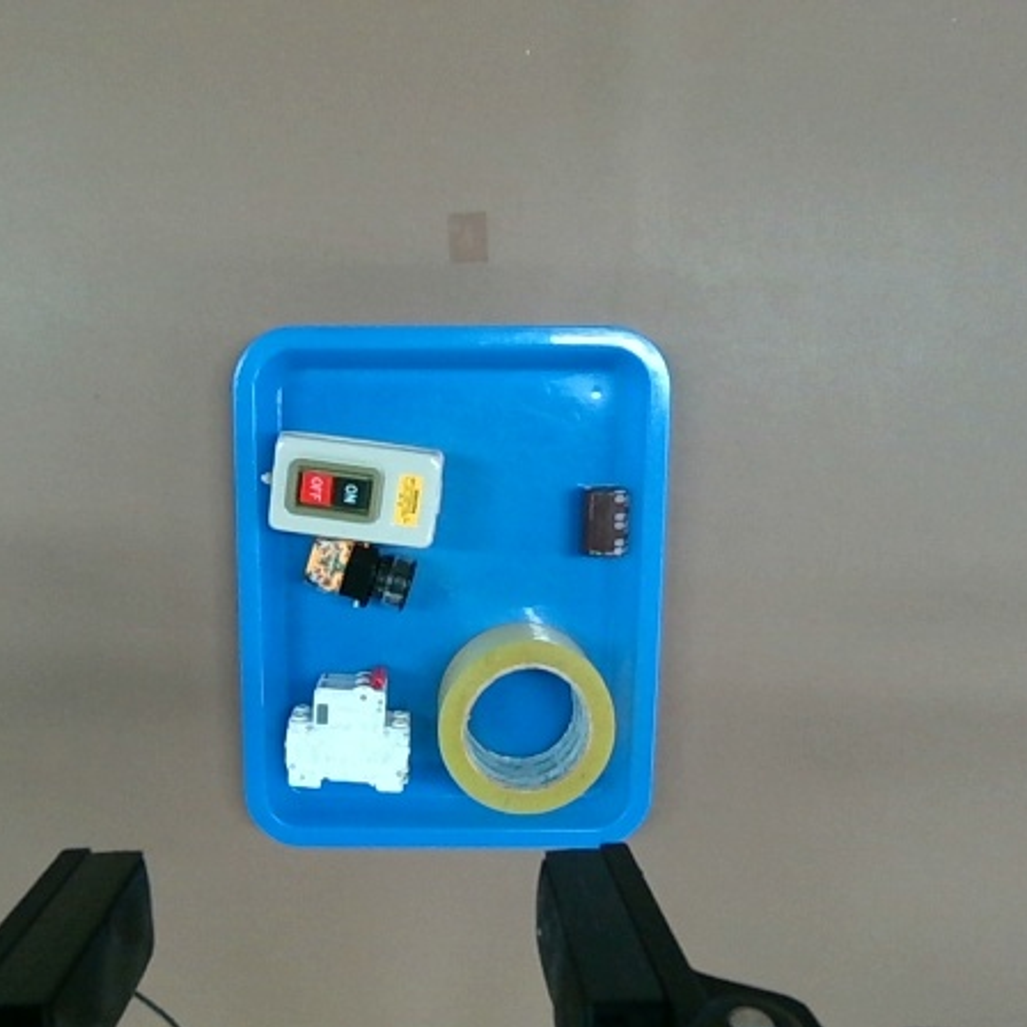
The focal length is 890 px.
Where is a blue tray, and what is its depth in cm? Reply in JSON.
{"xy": [539, 413], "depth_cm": 56.3}
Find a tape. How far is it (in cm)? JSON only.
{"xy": [544, 780], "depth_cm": 56.4}
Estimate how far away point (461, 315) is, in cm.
55.3
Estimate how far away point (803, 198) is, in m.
0.539
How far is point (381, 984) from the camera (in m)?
0.635
